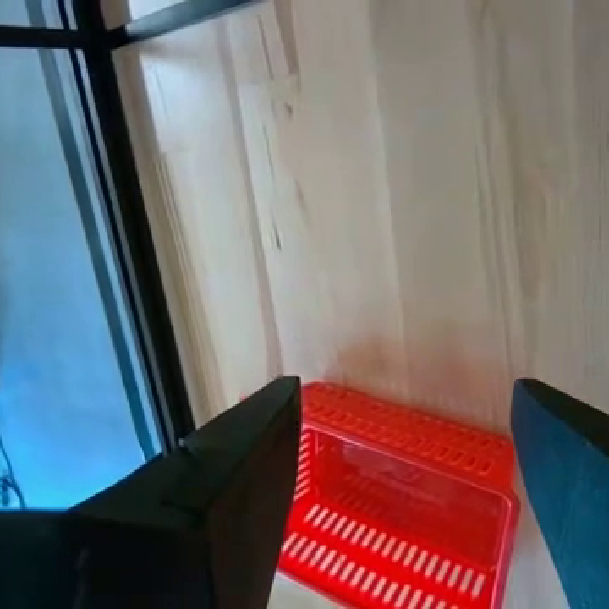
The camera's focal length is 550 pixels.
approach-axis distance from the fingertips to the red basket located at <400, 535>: 17.4 centimetres
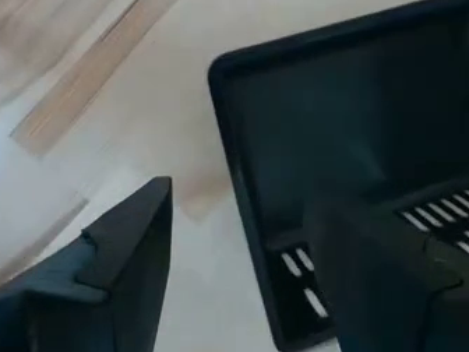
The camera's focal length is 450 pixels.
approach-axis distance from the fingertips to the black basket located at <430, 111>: 11.2 centimetres
